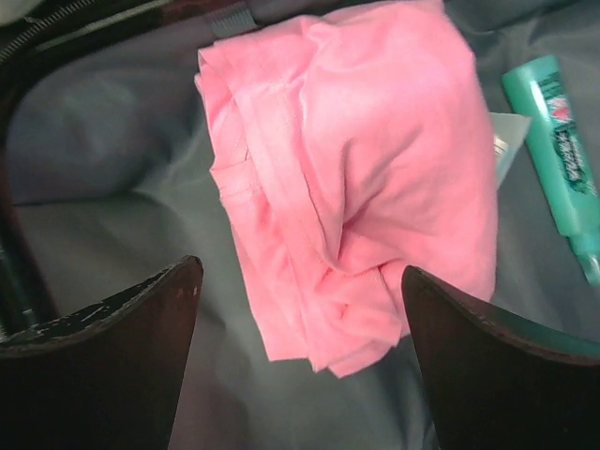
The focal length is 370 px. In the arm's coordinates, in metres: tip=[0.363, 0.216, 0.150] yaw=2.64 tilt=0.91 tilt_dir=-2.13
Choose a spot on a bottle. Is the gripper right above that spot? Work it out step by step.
Bottle: at (534, 89)
Where the gripper would land: (293, 265)
Error right in the picture ≈ 0.174 m
Error up in the picture ≈ 0.121 m
Picture right, in the arm's axes = (cos(yaw), sin(yaw)) = (cos(2.64), sin(2.64)) = (-0.877, 0.481)
Picture up, in the arm's axes = (-sin(yaw), cos(yaw)) = (-0.481, -0.877)
Move = error right * picture right + error up * picture up = 0.174 * (-0.877, 0.481) + 0.121 * (-0.481, -0.877) = (-0.211, -0.022) m
Goal = tip + move = (0.363, 0.216) + (-0.211, -0.022) = (0.152, 0.194) m
Distance to move = sqrt((-0.211)^2 + (-0.022)^2) = 0.212 m
Lined up (within 0.02 m)? 0.212 >= 0.02, so no
